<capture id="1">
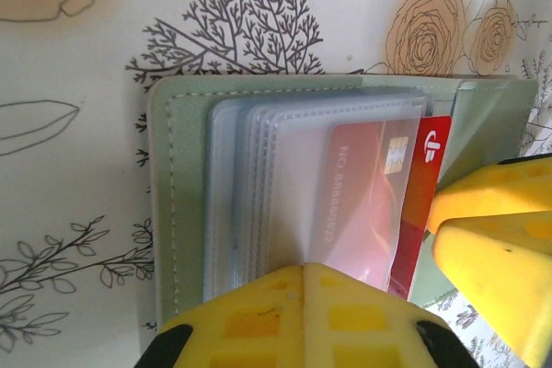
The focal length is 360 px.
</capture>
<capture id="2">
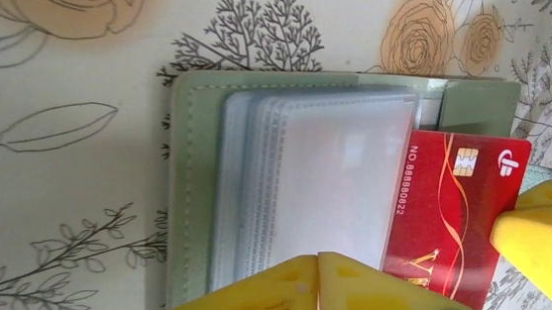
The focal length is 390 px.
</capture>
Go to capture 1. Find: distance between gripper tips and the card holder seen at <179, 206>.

38 mm.

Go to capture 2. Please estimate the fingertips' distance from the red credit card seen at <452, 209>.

75 mm.

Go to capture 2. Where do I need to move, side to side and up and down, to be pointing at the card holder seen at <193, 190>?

Left 31 mm / up 17 mm.

